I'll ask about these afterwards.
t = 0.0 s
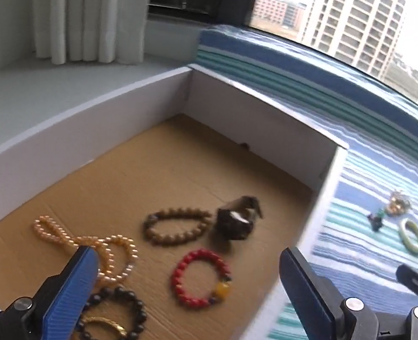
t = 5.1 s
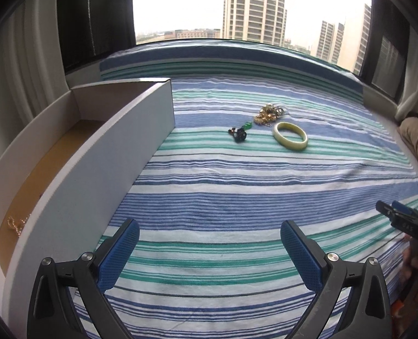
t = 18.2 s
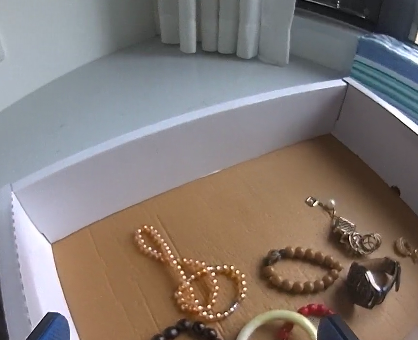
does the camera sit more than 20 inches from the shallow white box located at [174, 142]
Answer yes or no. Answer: no
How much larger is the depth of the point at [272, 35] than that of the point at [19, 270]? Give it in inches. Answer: 17.8 inches
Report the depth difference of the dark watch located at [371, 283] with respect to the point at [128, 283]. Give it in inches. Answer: -1.4 inches
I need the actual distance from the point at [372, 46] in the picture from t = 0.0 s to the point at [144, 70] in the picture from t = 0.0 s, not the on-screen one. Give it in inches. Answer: 29.0 inches
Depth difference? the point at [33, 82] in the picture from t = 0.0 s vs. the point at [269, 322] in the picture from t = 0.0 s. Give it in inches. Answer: 13.9 inches
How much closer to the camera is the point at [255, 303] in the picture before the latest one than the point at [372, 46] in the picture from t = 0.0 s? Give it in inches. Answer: 21.9 inches
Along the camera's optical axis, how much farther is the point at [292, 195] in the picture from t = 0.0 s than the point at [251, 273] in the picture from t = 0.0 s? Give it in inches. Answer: 4.4 inches
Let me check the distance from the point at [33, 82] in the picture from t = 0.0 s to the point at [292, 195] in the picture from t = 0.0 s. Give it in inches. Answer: 24.6 inches
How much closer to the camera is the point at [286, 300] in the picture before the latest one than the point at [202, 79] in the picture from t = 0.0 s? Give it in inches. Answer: 12.5 inches
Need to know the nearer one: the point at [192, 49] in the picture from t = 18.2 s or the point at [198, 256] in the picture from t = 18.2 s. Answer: the point at [198, 256] in the picture from t = 18.2 s
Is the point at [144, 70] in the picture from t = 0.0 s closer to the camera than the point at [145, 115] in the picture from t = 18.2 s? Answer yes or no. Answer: no
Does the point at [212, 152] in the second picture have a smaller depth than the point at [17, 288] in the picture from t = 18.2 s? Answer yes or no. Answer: no
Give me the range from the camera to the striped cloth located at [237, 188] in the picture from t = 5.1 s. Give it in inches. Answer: 8.8 inches
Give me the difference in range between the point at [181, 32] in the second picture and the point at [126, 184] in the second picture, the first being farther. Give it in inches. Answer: 13.0 inches
